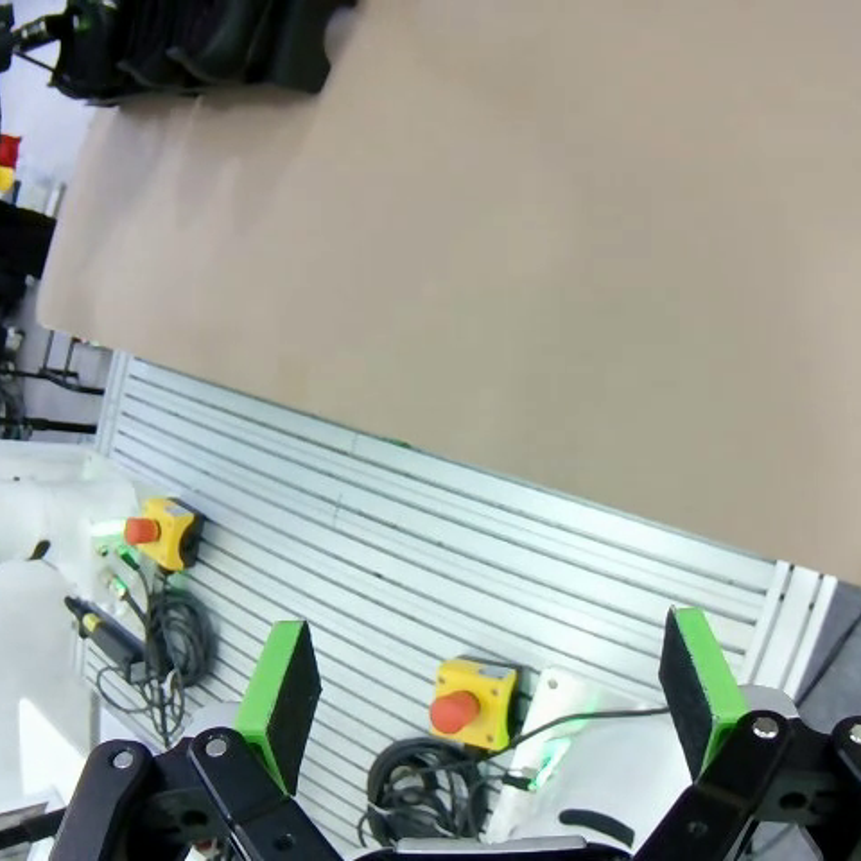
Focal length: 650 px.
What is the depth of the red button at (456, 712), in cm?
60.9
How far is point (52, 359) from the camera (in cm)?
226.7
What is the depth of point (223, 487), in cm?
83.2
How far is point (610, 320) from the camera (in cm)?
48.6
